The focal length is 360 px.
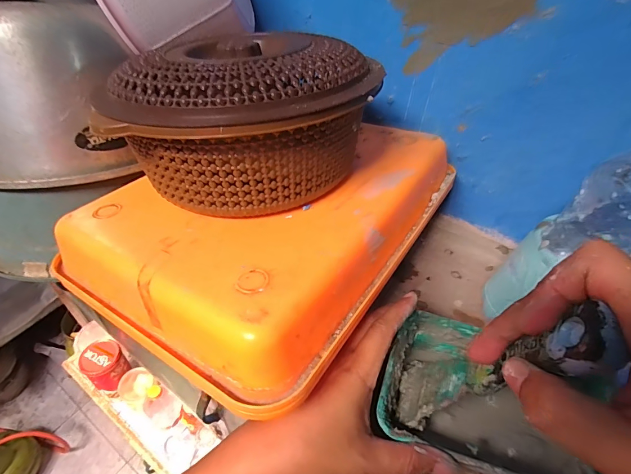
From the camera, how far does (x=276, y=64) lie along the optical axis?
23.8cm

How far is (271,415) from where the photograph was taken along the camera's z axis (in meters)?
0.206

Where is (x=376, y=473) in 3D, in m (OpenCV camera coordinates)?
(0.040, 0.155, 0.235)

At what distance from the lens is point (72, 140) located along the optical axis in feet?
1.083

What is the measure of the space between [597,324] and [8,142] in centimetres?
44.9

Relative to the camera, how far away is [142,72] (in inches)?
10.43

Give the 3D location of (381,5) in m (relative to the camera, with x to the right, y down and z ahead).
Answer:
(0.069, -0.244, 0.378)

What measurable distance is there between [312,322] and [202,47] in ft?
0.766

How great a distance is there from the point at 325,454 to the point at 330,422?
2.0 cm

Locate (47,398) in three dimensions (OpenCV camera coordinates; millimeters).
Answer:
(-1430, 861, 1862)

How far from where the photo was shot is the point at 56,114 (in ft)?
1.039

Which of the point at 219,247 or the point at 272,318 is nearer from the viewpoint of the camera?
the point at 272,318

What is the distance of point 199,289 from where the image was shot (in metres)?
0.220

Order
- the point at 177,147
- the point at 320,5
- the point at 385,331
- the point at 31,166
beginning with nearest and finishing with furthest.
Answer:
1. the point at 177,147
2. the point at 385,331
3. the point at 31,166
4. the point at 320,5

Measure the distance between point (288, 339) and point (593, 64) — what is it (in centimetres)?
33.8

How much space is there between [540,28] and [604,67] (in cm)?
6.2

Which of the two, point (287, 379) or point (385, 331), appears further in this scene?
point (385, 331)

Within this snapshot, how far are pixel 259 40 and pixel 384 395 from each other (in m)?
0.305

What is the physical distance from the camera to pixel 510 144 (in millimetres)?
382

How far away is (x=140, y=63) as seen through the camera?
0.858 feet

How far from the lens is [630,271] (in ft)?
0.473

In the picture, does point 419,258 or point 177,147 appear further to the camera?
point 419,258

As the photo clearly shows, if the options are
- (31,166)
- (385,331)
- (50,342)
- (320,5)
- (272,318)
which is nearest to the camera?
(272,318)
